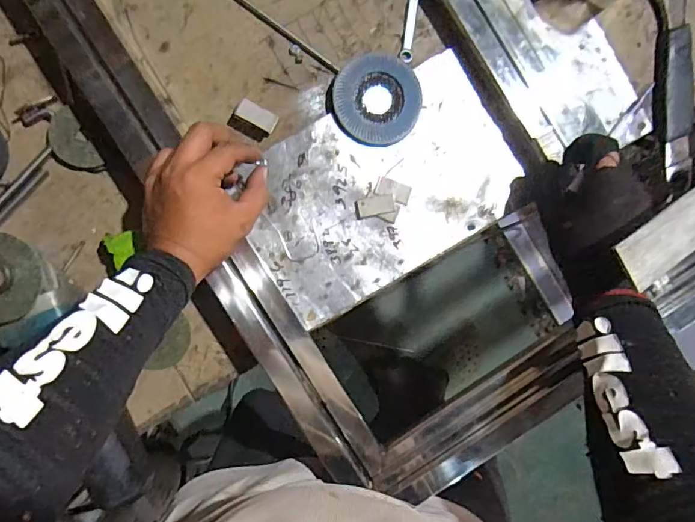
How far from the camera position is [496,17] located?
0.499 metres

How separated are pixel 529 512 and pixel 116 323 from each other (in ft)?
4.803

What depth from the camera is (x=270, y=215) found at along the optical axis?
518 mm

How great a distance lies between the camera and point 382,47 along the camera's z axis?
1.728 feet

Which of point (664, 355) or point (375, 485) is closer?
point (664, 355)

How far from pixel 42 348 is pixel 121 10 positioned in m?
0.378

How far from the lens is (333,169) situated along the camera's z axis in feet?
1.706

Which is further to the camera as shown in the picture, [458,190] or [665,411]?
[458,190]

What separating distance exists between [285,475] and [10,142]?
0.447m

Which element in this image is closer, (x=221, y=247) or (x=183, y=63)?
(x=221, y=247)

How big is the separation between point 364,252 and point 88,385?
0.300m

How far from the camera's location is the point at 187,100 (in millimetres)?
513

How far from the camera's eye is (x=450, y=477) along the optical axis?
0.489m

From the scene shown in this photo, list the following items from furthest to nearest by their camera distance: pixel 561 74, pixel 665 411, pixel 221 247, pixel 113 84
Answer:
pixel 561 74 → pixel 113 84 → pixel 221 247 → pixel 665 411

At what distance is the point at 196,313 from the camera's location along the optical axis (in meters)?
0.513

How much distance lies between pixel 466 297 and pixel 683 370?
964 mm

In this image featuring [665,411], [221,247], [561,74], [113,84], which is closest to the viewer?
[665,411]

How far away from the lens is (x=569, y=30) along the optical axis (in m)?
0.536

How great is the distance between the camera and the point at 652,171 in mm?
538

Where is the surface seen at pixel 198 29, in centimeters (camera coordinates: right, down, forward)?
(-16.0, -24.8, 51.4)

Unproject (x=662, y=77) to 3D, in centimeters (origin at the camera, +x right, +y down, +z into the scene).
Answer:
(34.8, -20.3, 53.1)

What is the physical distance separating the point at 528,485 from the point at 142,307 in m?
1.428

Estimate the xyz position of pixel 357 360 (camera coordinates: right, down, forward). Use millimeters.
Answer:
(26, 265, 1278)
